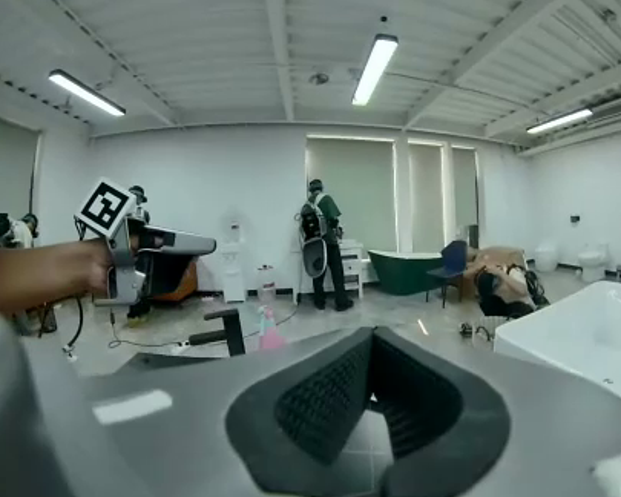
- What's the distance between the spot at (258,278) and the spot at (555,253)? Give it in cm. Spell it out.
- five hundred thirty-eight centimetres
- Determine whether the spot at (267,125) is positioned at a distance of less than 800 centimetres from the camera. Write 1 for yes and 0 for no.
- 1
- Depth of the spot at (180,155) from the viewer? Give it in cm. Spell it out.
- three hundred fifty-one centimetres
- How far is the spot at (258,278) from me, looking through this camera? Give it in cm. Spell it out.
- three hundred fifty-seven centimetres
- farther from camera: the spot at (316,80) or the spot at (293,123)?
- the spot at (293,123)
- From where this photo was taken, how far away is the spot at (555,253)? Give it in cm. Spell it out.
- two hundred eighty-seven centimetres
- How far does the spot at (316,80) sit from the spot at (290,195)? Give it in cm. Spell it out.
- one hundred eighty-nine centimetres
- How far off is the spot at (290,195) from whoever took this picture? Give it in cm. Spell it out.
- three hundred fifty-nine centimetres
